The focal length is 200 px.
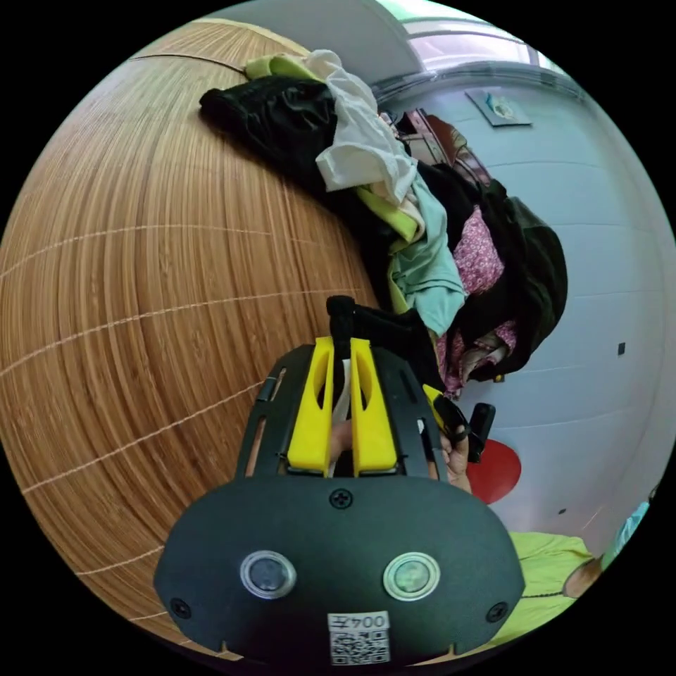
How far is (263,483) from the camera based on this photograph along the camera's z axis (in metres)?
0.048
